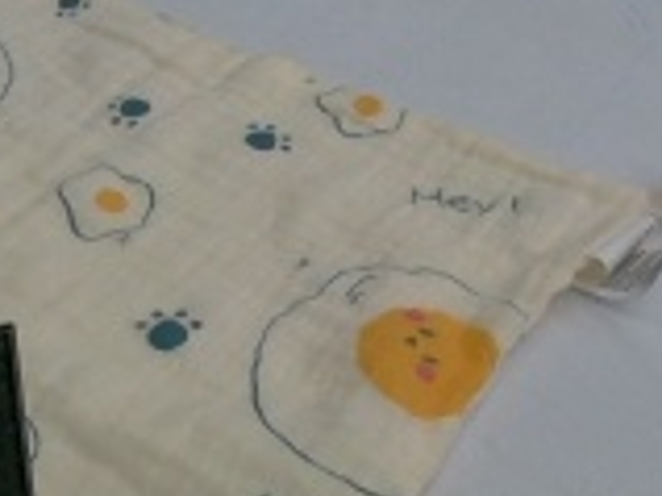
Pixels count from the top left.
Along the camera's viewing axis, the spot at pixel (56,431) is 20.4 centimetres out.
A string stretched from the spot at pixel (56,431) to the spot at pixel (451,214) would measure 13.0 centimetres.
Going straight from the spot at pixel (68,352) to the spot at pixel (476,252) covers 11.5 centimetres.
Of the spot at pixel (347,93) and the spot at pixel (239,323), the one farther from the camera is the spot at pixel (347,93).
